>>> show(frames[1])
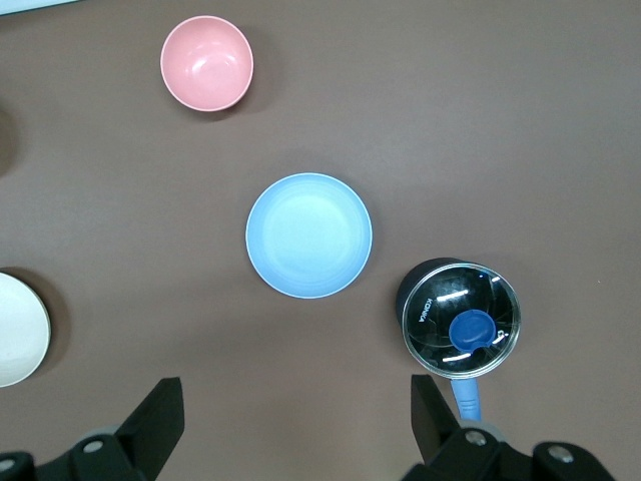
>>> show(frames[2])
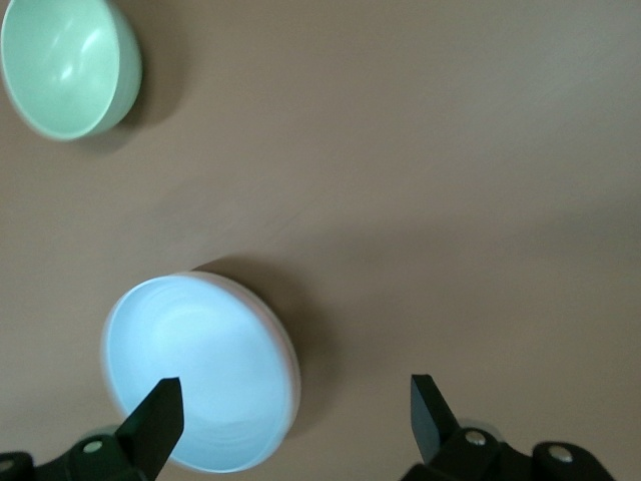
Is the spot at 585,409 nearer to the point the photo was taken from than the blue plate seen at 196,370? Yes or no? Yes.
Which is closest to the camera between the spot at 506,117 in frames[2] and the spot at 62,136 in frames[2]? spot at 506,117 in frames[2]
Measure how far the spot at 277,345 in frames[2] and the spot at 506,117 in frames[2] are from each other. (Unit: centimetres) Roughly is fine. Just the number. 25
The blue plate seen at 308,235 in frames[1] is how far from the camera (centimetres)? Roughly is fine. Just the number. 63
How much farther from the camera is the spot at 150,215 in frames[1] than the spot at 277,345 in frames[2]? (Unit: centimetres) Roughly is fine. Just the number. 31
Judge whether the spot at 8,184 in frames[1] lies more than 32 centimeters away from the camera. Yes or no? Yes.
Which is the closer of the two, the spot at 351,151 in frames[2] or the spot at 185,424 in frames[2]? spot at 351,151 in frames[2]
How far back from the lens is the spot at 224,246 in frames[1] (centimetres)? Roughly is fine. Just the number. 64
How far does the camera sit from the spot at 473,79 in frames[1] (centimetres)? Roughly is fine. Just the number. 60
